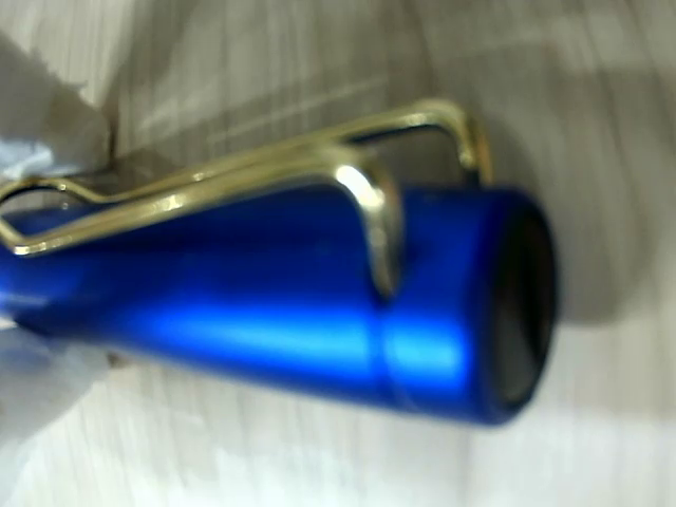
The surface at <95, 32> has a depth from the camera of 6.4 cm.
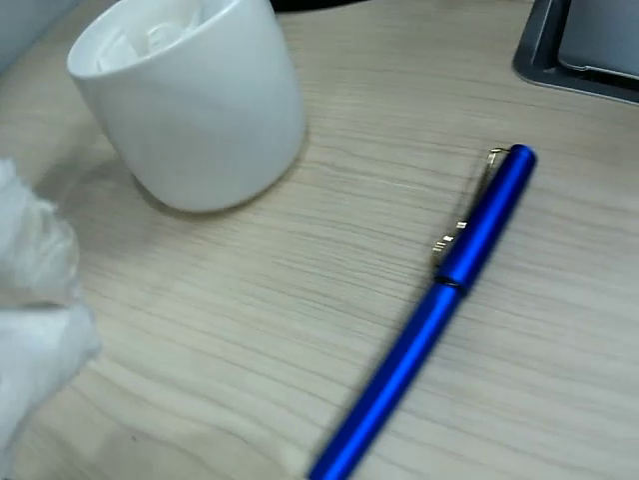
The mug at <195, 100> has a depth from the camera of 18.8 cm.
